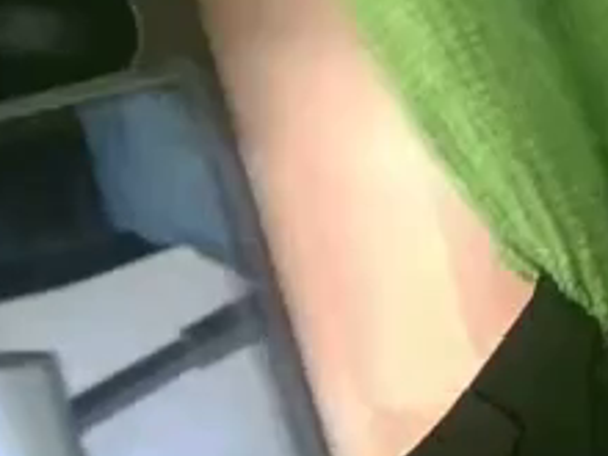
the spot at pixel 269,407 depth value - 8.2 inches
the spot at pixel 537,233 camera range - 4.1 inches
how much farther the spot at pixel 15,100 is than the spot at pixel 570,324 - 2.6 inches
